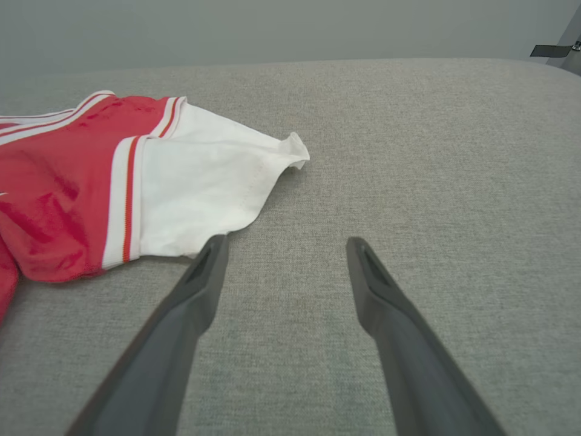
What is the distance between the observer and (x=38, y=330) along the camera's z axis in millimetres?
141

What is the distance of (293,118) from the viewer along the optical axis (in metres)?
0.245

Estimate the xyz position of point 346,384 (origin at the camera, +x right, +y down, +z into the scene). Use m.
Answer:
(0.024, 0.072, 0.130)

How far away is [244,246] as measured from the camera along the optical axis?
16.9 centimetres

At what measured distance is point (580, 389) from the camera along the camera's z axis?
0.129m

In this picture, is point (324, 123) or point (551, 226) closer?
point (551, 226)

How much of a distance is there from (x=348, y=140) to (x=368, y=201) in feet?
0.203

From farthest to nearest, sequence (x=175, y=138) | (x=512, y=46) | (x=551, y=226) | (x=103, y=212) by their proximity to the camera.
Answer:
(x=512, y=46) > (x=175, y=138) > (x=551, y=226) > (x=103, y=212)

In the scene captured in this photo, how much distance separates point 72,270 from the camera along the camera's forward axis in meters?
0.149

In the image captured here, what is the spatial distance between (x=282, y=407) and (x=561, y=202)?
210mm

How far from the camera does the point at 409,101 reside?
10.45 inches

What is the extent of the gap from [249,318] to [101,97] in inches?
9.27

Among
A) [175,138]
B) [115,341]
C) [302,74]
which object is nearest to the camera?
[115,341]

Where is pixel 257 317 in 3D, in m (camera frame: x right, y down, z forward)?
(-0.016, 0.049, 0.146)

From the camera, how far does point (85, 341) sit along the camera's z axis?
13.9 cm

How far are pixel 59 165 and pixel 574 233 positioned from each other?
32.1 centimetres

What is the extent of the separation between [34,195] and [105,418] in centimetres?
18.4

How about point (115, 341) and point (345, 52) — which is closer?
point (115, 341)

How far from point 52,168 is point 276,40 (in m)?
0.453

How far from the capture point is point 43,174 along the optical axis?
7.41 inches

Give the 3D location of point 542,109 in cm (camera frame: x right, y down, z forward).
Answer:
(22.1, -9.5, 26.2)

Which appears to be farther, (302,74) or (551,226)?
(302,74)

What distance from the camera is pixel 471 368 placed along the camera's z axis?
5.28 inches
